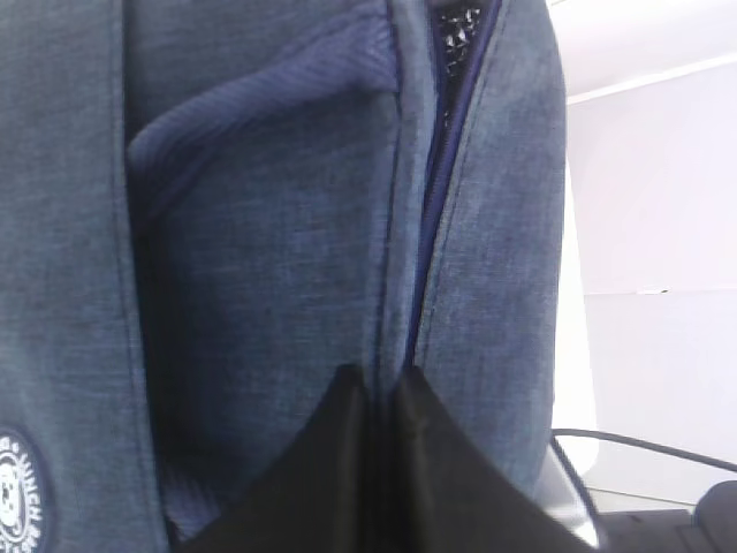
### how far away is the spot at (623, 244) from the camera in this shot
Its depth is about 930 millimeters.

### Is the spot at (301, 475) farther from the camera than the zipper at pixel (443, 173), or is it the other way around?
The zipper at pixel (443, 173) is deeper.

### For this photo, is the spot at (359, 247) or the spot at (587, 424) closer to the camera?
The spot at (359, 247) is closer.

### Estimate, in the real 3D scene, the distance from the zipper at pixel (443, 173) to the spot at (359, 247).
Best guess: 21 millimeters.

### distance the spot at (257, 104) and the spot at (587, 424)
The distance is about 683 millimeters.

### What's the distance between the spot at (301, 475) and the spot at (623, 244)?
roughly 954 millimeters

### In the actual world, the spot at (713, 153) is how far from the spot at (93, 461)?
Close to 945 millimeters.

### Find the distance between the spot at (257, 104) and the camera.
It's roughly 113 millimeters from the lens.

